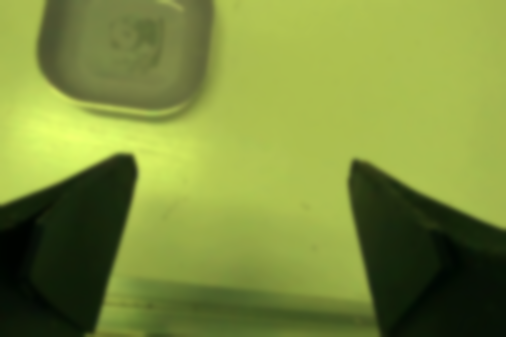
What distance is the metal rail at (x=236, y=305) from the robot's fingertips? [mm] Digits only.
264
